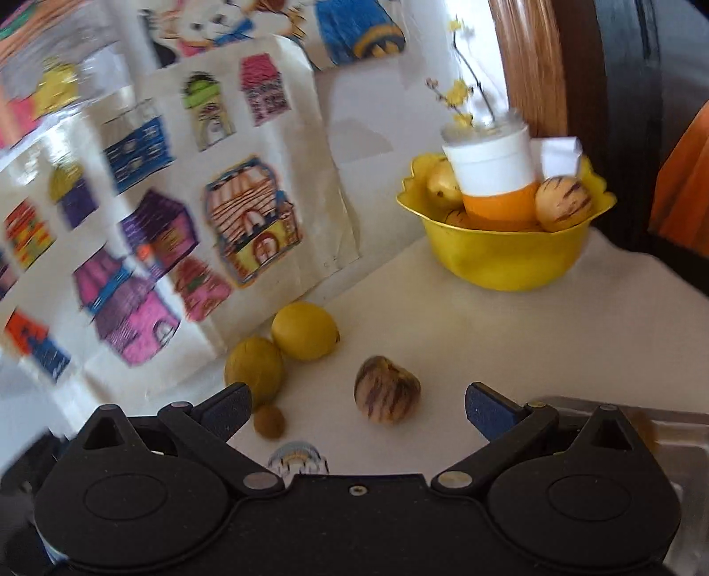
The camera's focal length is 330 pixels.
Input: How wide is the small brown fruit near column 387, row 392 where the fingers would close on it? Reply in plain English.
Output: About 0.050 m, judging by the image.
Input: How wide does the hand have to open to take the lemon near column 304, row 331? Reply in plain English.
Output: 0.058 m wide.
